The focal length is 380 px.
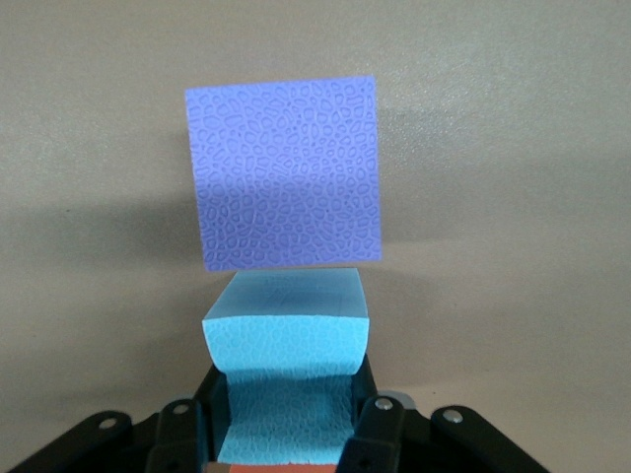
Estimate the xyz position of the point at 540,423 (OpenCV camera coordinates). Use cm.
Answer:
(12.2, 10.1, 20.6)

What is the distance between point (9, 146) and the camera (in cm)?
17.3

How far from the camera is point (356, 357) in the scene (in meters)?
0.132

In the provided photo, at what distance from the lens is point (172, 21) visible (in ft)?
0.538

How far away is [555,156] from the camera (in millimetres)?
178

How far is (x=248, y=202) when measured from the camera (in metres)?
0.122

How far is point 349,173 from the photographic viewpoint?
121mm

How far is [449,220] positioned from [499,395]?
101 millimetres

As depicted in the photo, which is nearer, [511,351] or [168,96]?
[168,96]

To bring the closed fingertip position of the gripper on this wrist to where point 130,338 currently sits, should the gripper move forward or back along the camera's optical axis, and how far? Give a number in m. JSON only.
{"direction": "forward", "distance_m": 0.028}

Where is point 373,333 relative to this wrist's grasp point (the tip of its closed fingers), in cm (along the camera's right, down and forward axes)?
(3.9, -1.1, 3.0)

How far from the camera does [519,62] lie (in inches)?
6.70

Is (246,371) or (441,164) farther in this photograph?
(441,164)

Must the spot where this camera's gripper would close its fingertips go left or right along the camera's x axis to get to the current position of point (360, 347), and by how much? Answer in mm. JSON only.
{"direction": "right", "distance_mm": 25}

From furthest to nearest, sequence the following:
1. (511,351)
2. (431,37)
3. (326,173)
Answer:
(511,351), (431,37), (326,173)

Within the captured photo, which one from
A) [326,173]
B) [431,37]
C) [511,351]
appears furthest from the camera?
[511,351]

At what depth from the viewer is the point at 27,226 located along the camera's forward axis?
0.591 ft

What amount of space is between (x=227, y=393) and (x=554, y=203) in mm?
171

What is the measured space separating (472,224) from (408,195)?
35 mm

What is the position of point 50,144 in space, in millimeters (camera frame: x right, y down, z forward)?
(-122, -43, 173)

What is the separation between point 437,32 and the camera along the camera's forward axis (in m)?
0.167

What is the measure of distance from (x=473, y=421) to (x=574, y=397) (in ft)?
0.461

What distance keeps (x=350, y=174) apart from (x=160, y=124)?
0.334 feet

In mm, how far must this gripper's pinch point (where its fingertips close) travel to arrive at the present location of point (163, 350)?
75

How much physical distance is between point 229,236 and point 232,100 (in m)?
0.042

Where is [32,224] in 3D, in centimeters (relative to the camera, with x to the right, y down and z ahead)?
(-13.6, -0.7, 18.0)

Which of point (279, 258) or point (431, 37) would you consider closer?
point (279, 258)
